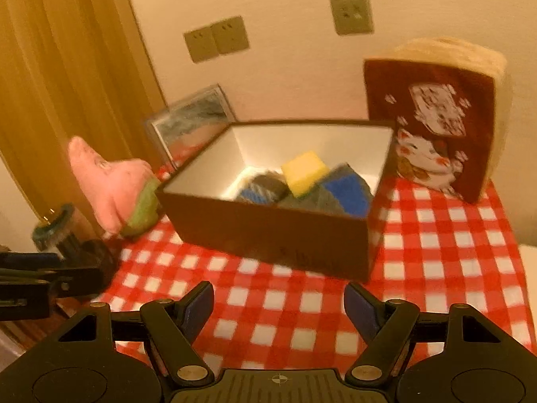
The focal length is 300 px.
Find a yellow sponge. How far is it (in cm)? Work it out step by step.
Location: (305, 169)
Endpoints: (287, 183), (322, 161)
Size in pixels = sqrt((322 - 287)^2 + (183 - 161)^2) = 41 px
Physical size: about 7.0 cm
Depth = focal length * physical size / size in pixels = 300 * 7.0 / 41 = 51.2 cm
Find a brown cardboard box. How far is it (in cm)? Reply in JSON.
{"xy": [331, 245], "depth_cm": 35.1}
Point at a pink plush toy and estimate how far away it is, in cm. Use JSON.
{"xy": [119, 189], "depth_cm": 51.1}
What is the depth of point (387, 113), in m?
0.462
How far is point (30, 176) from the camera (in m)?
0.426
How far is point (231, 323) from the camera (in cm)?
38.1
